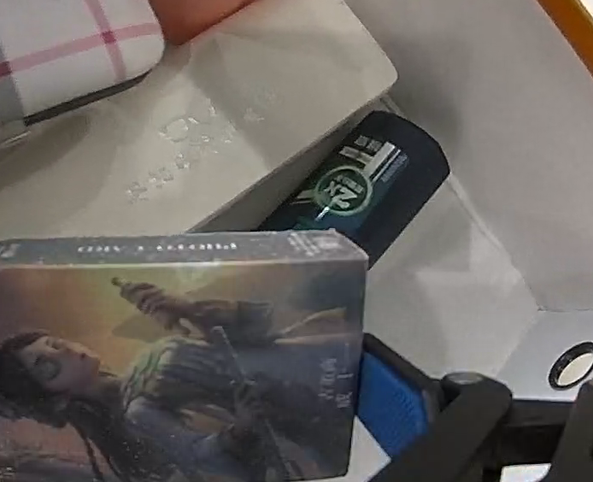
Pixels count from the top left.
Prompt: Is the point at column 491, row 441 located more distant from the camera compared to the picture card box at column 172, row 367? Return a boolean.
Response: false

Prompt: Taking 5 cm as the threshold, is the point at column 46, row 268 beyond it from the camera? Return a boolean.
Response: true

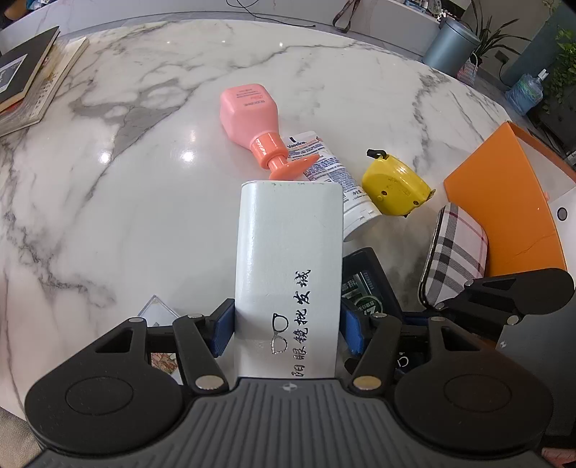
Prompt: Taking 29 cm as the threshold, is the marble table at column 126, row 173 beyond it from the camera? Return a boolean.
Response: false

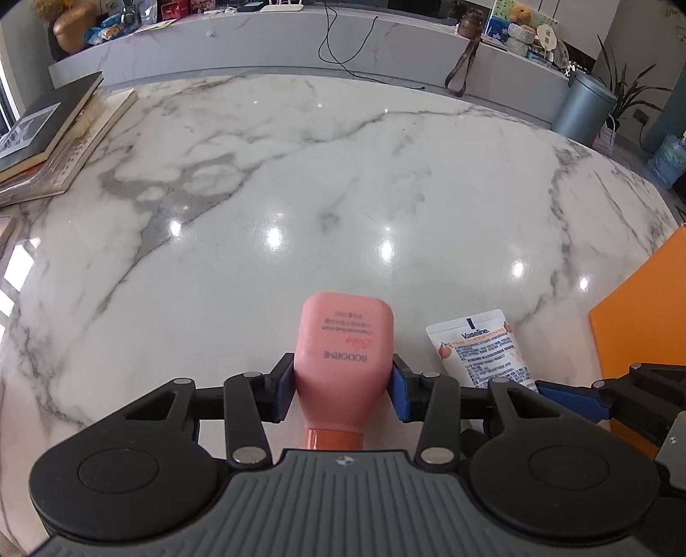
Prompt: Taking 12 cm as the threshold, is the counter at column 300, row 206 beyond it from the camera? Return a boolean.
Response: true

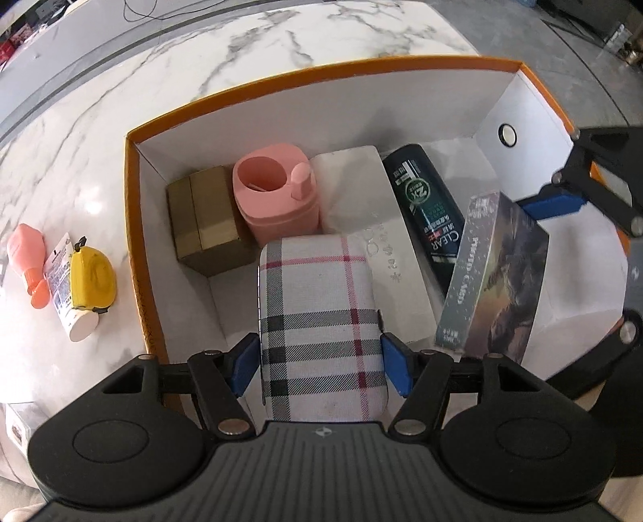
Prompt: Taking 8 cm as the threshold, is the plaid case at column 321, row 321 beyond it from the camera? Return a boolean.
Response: true

